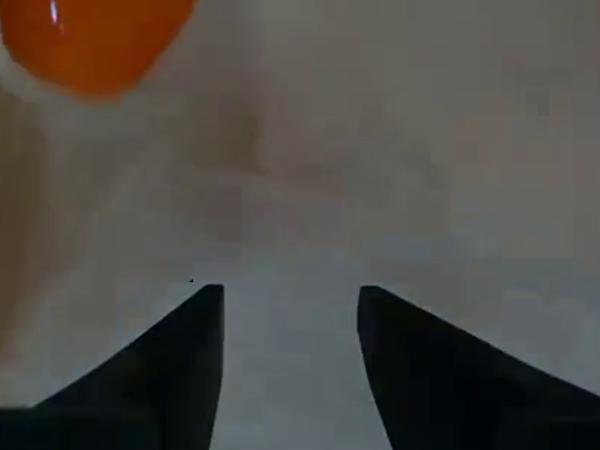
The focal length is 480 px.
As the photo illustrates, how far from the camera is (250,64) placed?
0.270 meters

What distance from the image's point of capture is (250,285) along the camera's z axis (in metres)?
0.218

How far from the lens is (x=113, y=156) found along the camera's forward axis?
0.833ft

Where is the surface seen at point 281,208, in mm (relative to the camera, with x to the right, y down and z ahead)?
(-10, -8, 232)

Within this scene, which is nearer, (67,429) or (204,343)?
(67,429)

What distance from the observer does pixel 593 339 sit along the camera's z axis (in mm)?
199

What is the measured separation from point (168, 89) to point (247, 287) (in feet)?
0.421

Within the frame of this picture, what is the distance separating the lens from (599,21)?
25.8cm

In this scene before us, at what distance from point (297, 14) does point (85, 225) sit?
17.1 centimetres

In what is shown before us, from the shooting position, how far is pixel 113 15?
19.2cm

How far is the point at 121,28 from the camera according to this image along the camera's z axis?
0.198 metres

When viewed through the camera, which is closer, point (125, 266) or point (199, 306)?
point (199, 306)

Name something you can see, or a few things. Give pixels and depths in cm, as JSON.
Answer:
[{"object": "mug", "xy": [100, 9], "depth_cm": 18.8}]

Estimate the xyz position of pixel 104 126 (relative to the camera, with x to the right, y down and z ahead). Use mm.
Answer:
(-112, -56, 263)

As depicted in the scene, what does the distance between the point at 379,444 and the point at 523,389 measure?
0.140m

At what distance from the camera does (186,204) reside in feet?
0.780

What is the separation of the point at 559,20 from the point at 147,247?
23.9 centimetres

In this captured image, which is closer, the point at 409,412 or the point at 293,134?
the point at 409,412
